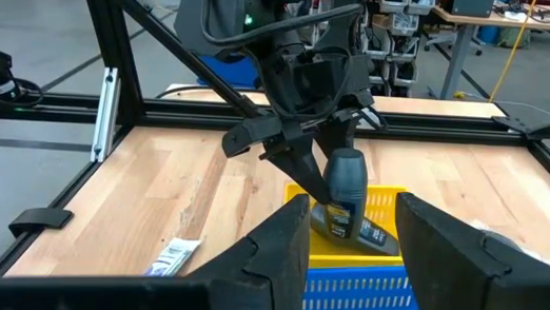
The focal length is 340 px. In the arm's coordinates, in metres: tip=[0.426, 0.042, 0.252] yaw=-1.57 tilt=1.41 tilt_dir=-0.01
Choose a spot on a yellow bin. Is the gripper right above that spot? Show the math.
Yellow bin: pixel (378, 195)
Going straight down, the gripper lands: below the picture
Offset right in the picture ~ 0.073 m
Offset up in the picture ~ 0.253 m
Picture right, in the arm's axes = (cos(yaw), sin(yaw)) = (cos(-1.57), sin(-1.57)) = (0.001, -1.000)
Picture up, in the arm's axes = (-sin(yaw), cos(yaw)) = (1.000, 0.001)
Move = offset right * picture right + offset up * picture up = 0.073 * (0.001, -1.000) + 0.253 * (1.000, 0.001) = (0.253, -0.073) m
New position = tip + move = (0.426, 0.042) + (0.253, -0.073) = (0.679, -0.031) m
Length of the move = sqrt(0.253**2 + (-0.073)**2) = 0.263 m
Lined up (within 0.02 m)? 0.263 >= 0.02, so no
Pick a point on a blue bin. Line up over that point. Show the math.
Blue bin: pixel (360, 304)
Going straight down, the gripper lands: below the picture
Offset right in the picture ~ 0.042 m
Offset up in the picture ~ 0.129 m
Picture right, in the arm's axes = (cos(yaw), sin(yaw)) = (cos(-1.57), sin(-1.57)) = (0.001, -1.000)
Picture up, in the arm's axes = (-sin(yaw), cos(yaw)) = (1.000, 0.001)
Move = offset right * picture right + offset up * picture up = 0.042 * (0.001, -1.000) + 0.129 * (1.000, 0.001) = (0.129, -0.042) m
New position = tip + move = (0.426, 0.042) + (0.129, -0.042) = (0.555, 0.000) m
Length of the move = sqrt(0.129**2 + (-0.042)**2) = 0.136 m
Lined up already (within 0.02 m)? 0.136 >= 0.02, so no
